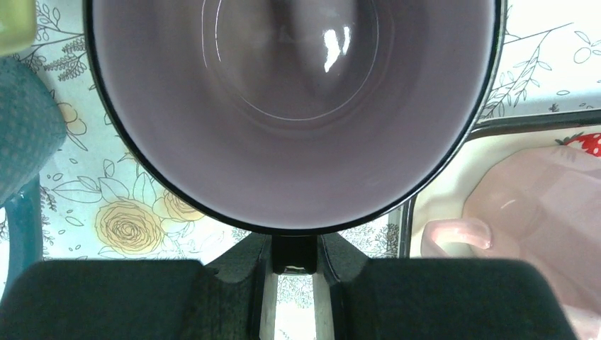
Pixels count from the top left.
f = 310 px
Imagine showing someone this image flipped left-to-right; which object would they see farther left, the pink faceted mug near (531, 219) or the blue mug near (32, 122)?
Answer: the pink faceted mug
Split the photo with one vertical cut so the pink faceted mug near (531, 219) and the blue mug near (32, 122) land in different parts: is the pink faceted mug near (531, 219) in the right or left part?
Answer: right
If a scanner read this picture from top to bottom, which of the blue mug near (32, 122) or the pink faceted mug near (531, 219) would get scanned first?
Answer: the blue mug
